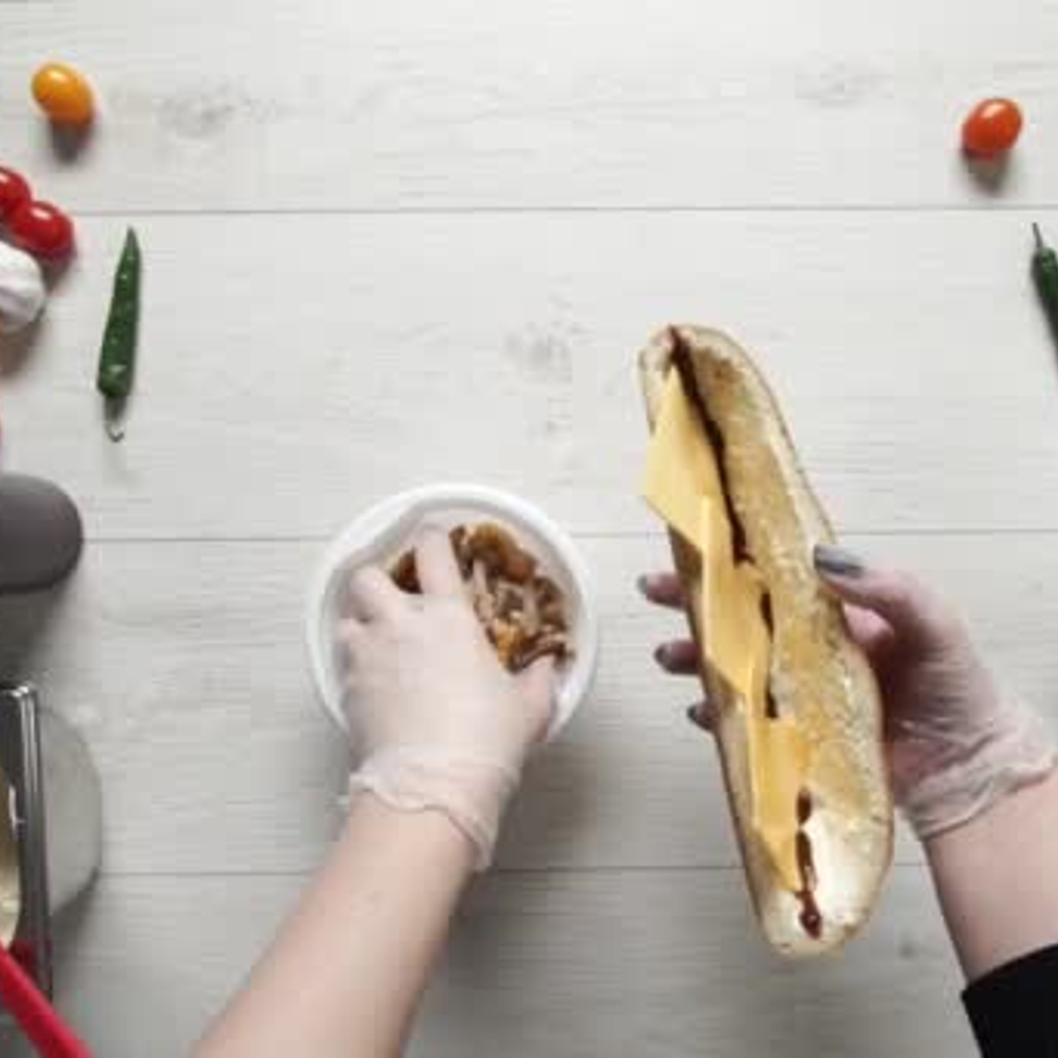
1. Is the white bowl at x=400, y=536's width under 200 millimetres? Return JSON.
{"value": true}
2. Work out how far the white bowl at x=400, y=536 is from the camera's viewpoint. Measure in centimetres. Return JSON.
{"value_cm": 77.4}
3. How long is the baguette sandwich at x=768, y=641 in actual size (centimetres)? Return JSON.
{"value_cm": 26.0}
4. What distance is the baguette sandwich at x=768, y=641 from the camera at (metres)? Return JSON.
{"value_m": 0.679}
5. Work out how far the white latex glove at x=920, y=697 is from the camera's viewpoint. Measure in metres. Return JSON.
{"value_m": 0.728}
